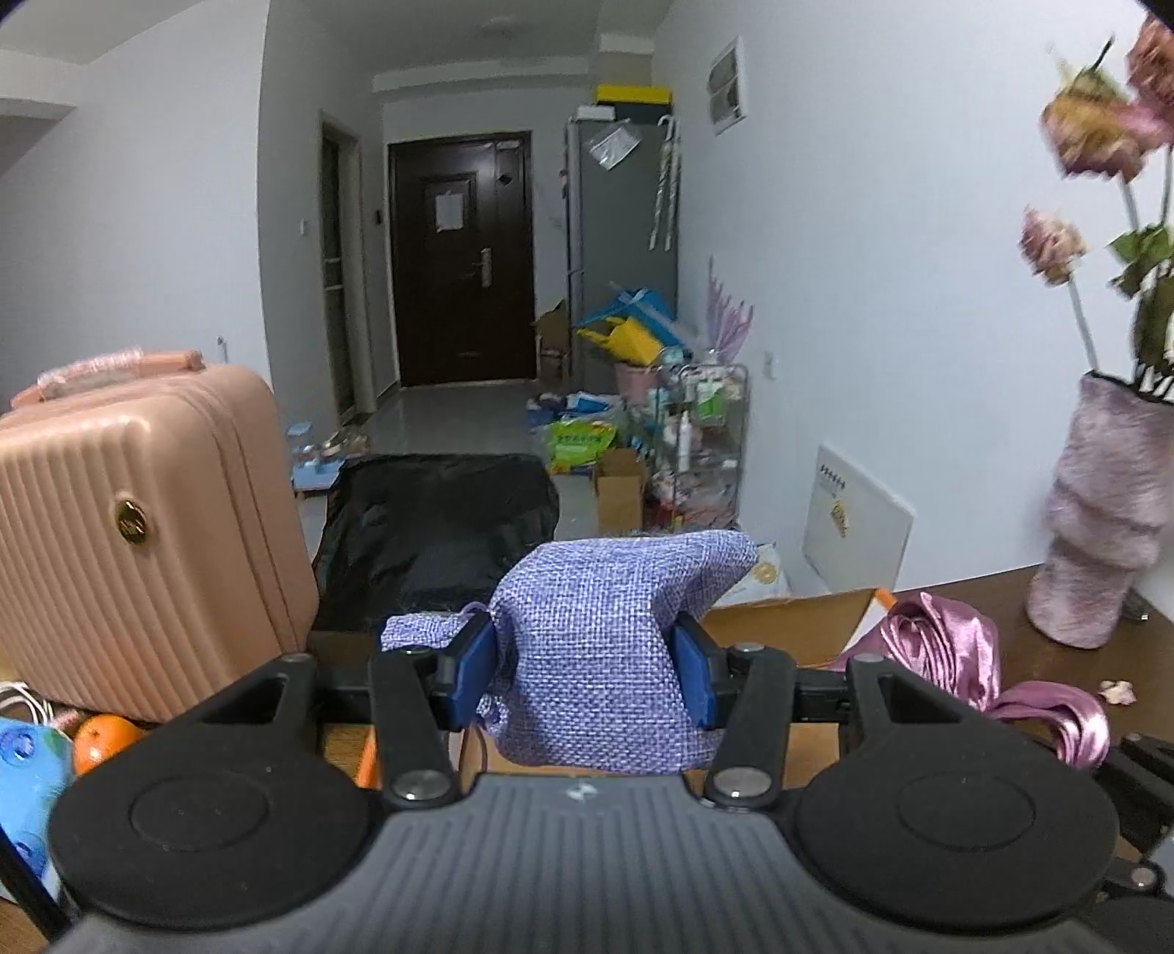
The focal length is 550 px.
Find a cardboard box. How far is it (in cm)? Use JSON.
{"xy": [617, 478], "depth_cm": 200.4}
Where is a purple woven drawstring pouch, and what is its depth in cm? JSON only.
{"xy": [585, 687], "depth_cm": 12.7}
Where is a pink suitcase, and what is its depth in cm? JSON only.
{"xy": [156, 571], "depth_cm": 23.5}
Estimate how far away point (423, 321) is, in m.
4.33
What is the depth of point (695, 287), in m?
2.37
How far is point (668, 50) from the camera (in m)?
2.27
